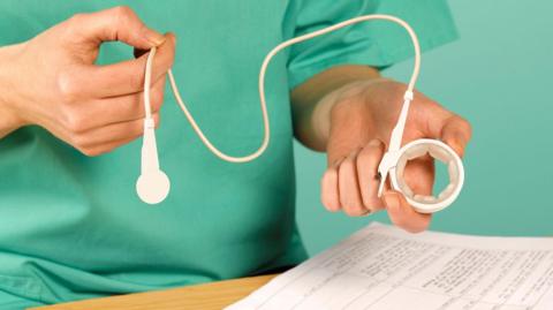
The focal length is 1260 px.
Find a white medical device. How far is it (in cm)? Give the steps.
Position in the image: (389, 163)
Opposite edges: (145, 130), (459, 158)
Span in the image = √((459 − 145)² + (158 − 130)²) = 315 px
Real span ≈ 24.2 cm
Distance = focal length × real span ÷ span in the image = 1260 × 24.2 ÷ 315 = 96.8 cm
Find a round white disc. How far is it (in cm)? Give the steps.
Position in the image: (152, 187)
Opposite edges: (138, 196), (168, 178)
Span in the image = √((168 − 138)² + (196 − 178)²) = 35 px
Real span ≈ 2.7 cm
Distance = focal length × real span ÷ span in the image = 1260 × 2.7 ÷ 35 = 97.2 cm
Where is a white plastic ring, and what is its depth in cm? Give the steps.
Position in the image: (438, 155)
Opposite edges: (415, 141), (442, 209)
Span in the image = √((442 − 415)² + (209 − 141)²) = 73 px
Real span ≈ 5.7 cm
Distance = focal length × real span ÷ span in the image = 1260 × 5.7 ÷ 73 = 98.4 cm
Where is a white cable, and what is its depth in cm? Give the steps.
Position in the image: (262, 82)
Opposite edges: (146, 116), (416, 36)
Span in the image = √((416 − 146)² + (116 − 36)²) = 282 px
Real span ≈ 22.3 cm
Distance = focal length × real span ÷ span in the image = 1260 × 22.3 ÷ 282 = 99.6 cm
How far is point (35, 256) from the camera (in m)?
1.13
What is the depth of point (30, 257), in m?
1.12
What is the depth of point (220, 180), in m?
1.20
